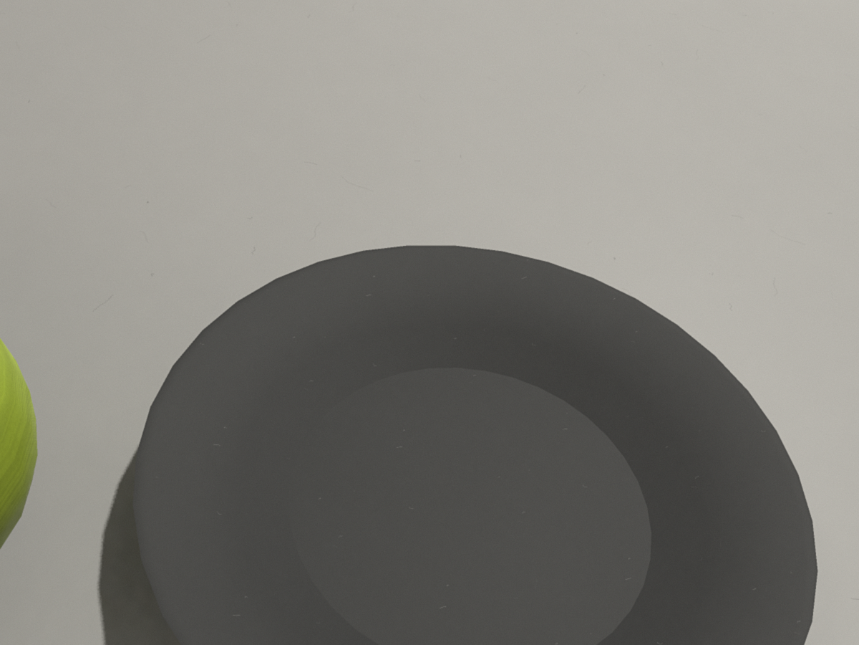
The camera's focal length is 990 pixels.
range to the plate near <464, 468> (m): 0.280
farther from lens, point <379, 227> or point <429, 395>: point <379, 227>
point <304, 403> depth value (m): 0.285
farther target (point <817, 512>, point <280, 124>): point <280, 124>
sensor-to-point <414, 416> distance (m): 0.291
